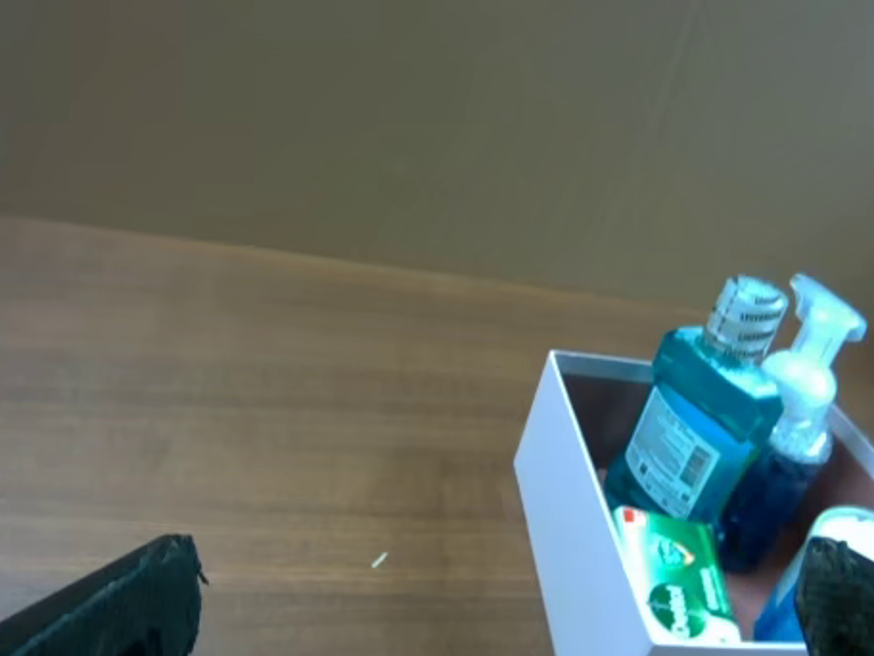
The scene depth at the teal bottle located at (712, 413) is 0.322 m.
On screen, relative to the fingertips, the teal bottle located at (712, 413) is higher.
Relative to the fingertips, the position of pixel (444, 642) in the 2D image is lower.
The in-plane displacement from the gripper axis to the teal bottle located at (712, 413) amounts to 0.110 m to the right and 0.100 m down.
